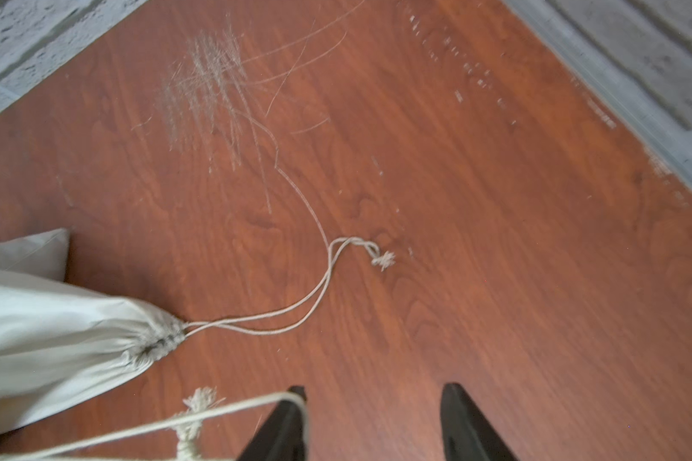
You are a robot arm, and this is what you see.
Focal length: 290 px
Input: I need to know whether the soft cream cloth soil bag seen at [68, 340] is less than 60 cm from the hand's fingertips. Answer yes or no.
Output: Yes.
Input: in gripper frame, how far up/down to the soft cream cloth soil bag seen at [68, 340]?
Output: 8.8 cm down.
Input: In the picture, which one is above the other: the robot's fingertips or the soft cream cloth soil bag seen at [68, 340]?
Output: The soft cream cloth soil bag seen at [68, 340].
